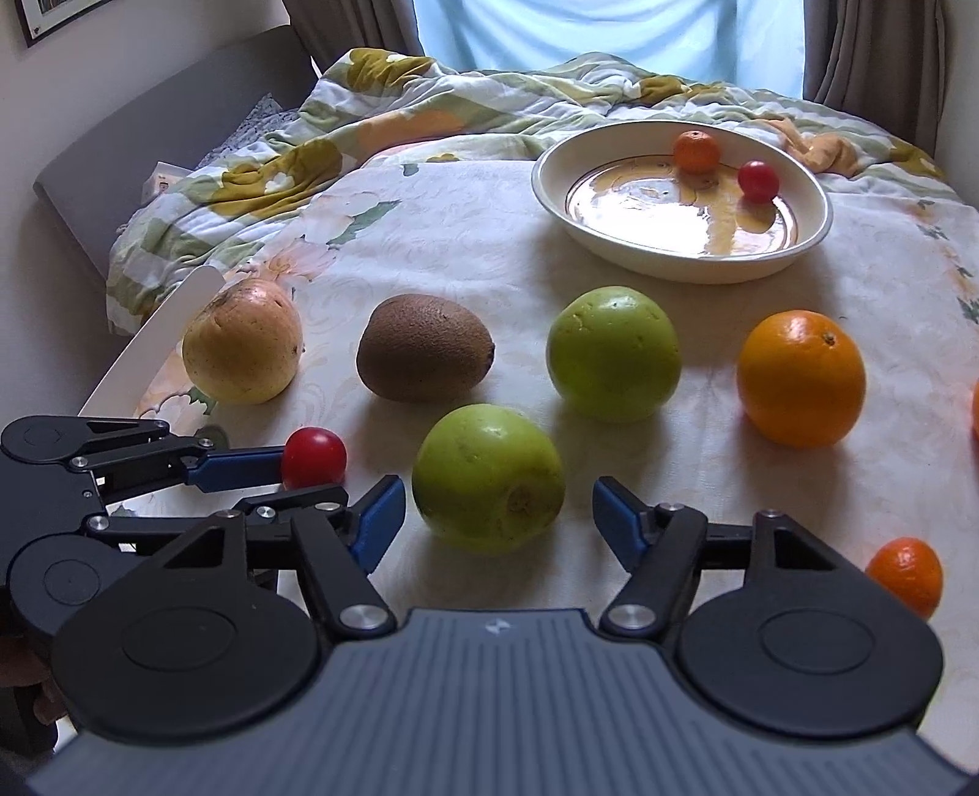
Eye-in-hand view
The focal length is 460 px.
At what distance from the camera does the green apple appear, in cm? Around 11.7 cm.
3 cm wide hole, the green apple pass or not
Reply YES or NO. NO
